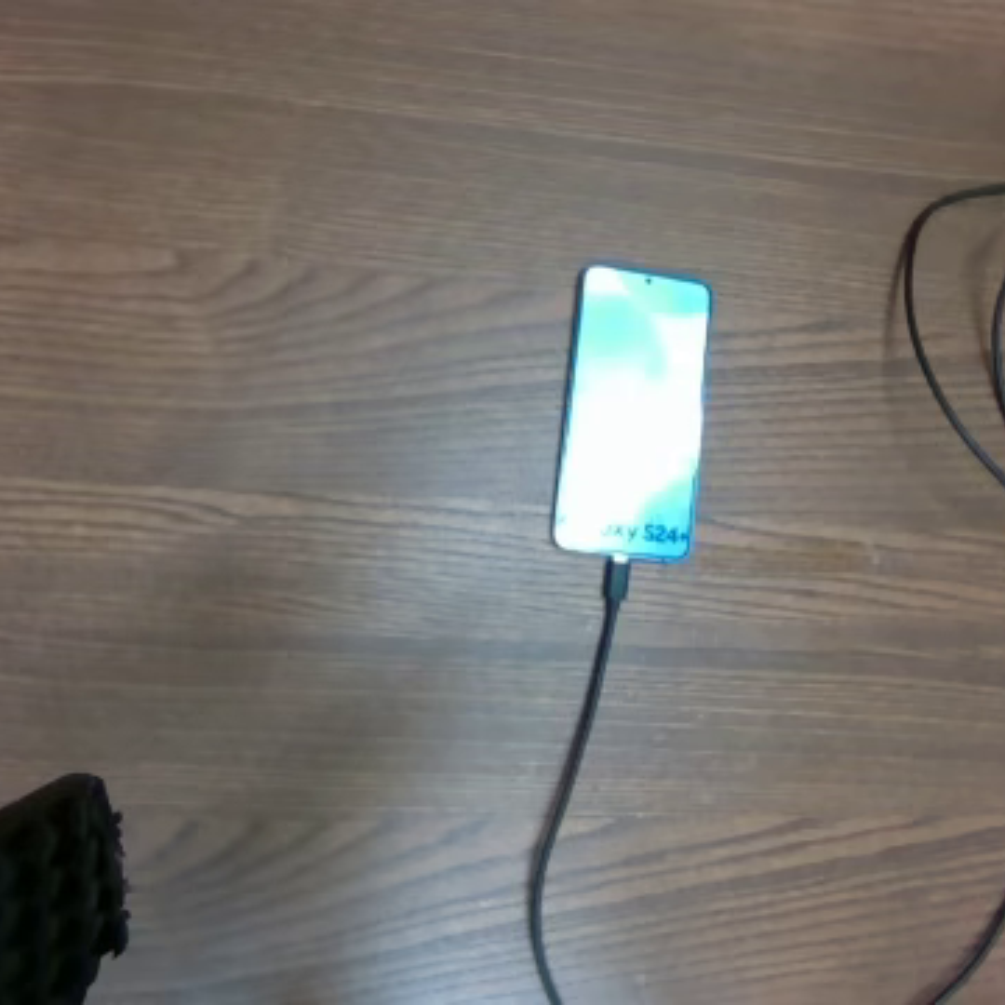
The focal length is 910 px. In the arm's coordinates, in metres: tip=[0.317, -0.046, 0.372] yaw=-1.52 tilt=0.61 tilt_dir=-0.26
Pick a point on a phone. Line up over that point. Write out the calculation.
Phone: pixel (632, 434)
Spot straight below the gripper: (395, 656)
Error right in the image: about 0.121 m
Error up in the image: about 0.120 m
Image right, in the arm's axes = (cos(yaw), sin(yaw)) = (cos(-1.52), sin(-1.52)) = (0.051, -0.999)
Image up, in the arm's axes = (-sin(yaw), cos(yaw)) = (0.999, 0.051)
Move = error right * image right + error up * image up = 0.121 * (0.051, -0.999) + 0.120 * (0.999, 0.051) = (0.126, -0.115) m
Target = tip + move = (0.317, -0.046) + (0.126, -0.115) = (0.443, -0.161) m
Distance to move = sqrt(0.126^2 + (-0.115)^2) = 0.171 m
Lined up before moving (within 0.02 m)? 0.171 >= 0.02, so no
